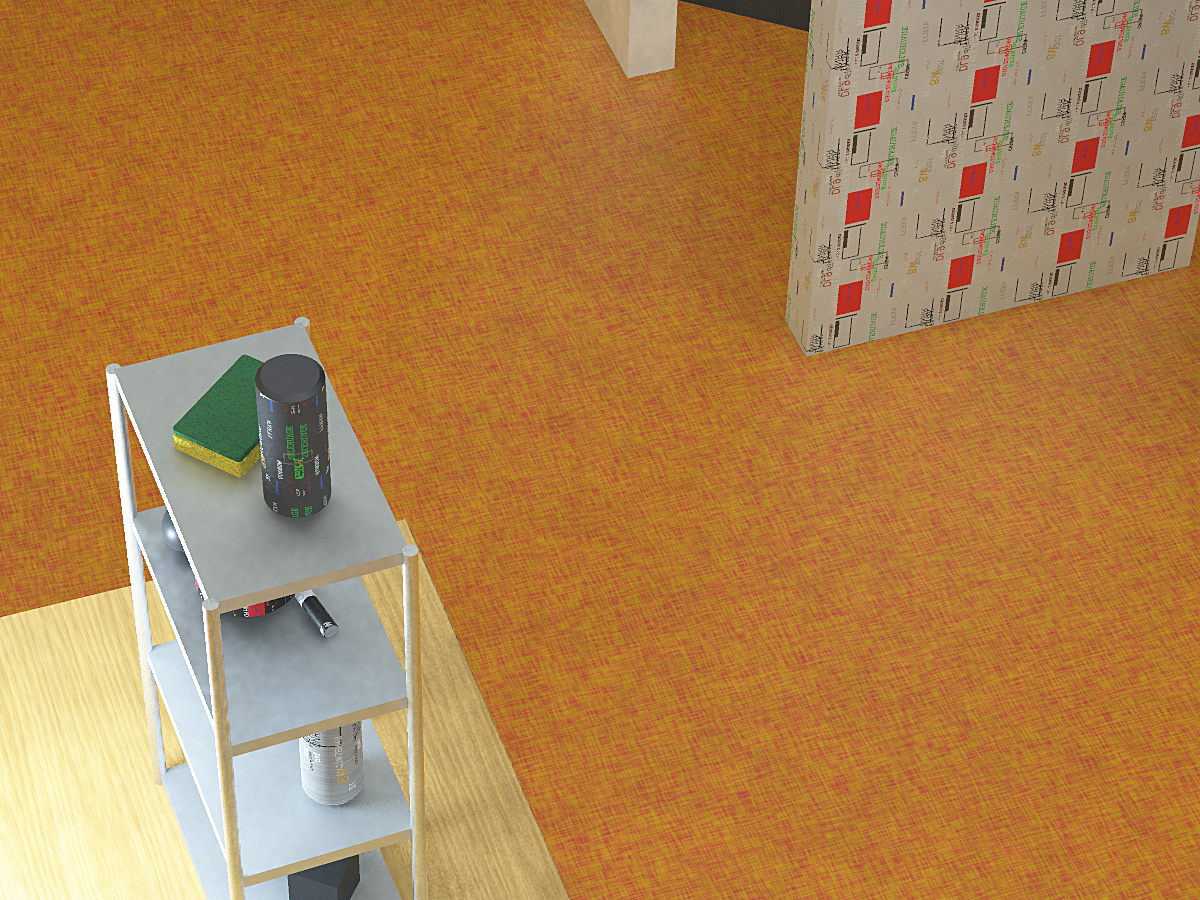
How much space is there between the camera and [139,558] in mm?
2900

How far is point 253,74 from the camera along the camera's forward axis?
15.702ft

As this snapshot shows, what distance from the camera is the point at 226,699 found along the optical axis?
2645 millimetres

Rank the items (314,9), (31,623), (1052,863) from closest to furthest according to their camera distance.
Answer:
(31,623) < (1052,863) < (314,9)

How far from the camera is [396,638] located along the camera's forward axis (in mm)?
3250

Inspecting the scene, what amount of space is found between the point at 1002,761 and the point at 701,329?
0.797 meters

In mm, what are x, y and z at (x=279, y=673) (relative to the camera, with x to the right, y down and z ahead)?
(-261, 182, 2747)

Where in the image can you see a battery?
(317, 613)

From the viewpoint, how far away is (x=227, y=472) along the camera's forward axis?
266.5 centimetres

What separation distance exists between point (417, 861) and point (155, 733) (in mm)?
323

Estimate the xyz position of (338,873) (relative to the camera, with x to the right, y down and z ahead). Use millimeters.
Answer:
(-230, 373, 2976)

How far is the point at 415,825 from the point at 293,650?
198mm

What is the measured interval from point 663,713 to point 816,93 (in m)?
0.784

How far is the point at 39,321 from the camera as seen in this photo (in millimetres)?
4423

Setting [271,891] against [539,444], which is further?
[539,444]

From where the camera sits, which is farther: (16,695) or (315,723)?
(16,695)

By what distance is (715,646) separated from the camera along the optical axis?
4.052 meters

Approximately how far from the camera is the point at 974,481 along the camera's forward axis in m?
4.253
